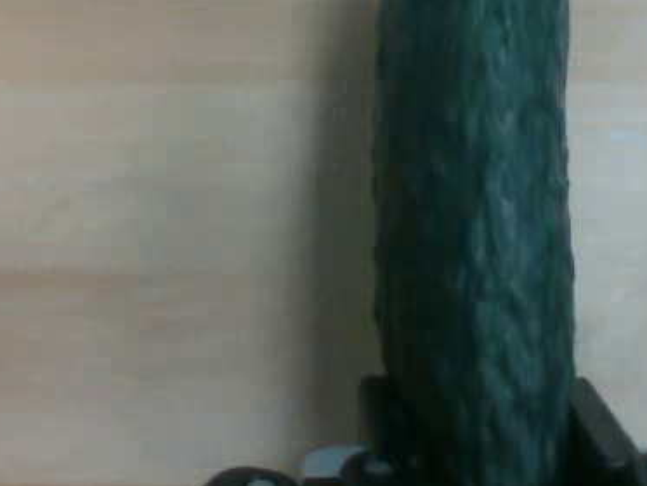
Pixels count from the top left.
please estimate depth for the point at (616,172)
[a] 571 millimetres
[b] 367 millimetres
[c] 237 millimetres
[c]
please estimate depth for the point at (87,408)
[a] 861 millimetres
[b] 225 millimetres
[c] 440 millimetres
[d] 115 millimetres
[b]
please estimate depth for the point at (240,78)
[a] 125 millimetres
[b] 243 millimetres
[b]
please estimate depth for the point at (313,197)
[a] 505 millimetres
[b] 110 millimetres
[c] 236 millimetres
[c]
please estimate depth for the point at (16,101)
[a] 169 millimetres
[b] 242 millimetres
[b]
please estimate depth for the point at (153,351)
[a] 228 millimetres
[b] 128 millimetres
[a]
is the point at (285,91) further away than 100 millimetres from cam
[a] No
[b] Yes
[b]
